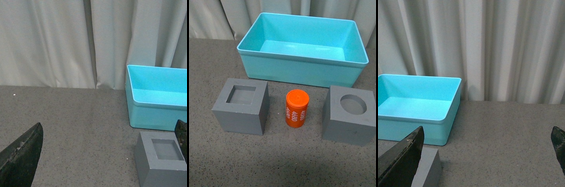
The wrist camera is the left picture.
Operator: Quick one: depth of the box at <172, 113>? No need to be exact. Write numbers in words.
Robot: forty-two centimetres
Operator: How far do the arm's fingertips sit from the square-recess cube at <163, 162>? No need to be exact. Write numbers in words.
Robot: twenty-five centimetres
Operator: How much left-right adjustment before the fingers are lined up with the box at <172, 113>? No need to be exact. Write numbers in words.
Robot: twenty centimetres to the right
